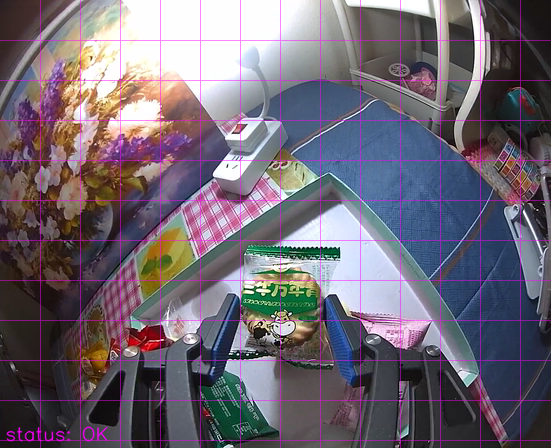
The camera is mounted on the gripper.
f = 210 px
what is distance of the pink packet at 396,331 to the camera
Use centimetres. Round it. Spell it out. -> Twelve centimetres.
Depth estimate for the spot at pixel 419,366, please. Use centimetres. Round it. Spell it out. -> Six centimetres.
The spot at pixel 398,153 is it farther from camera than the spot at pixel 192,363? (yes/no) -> Yes.
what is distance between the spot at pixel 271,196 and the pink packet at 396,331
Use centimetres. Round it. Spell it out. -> Nineteen centimetres.
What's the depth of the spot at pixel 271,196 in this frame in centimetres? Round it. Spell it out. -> Twenty-four centimetres.
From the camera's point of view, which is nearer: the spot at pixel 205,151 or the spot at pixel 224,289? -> The spot at pixel 224,289.
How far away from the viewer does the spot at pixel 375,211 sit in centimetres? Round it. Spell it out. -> Nineteen centimetres.
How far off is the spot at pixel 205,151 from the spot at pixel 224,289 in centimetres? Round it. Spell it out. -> Nineteen centimetres.
